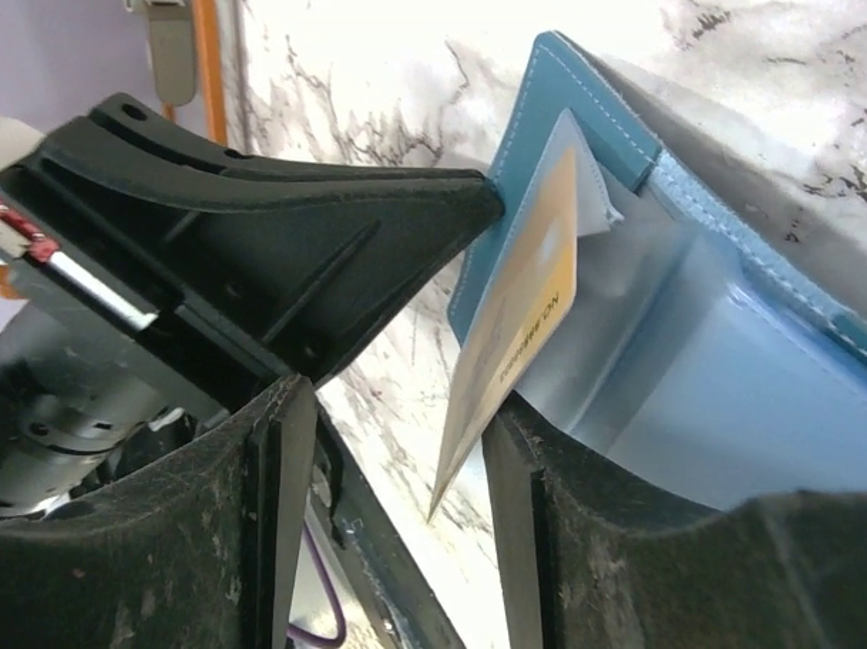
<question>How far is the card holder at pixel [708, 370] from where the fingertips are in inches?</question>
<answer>2.7 in</answer>
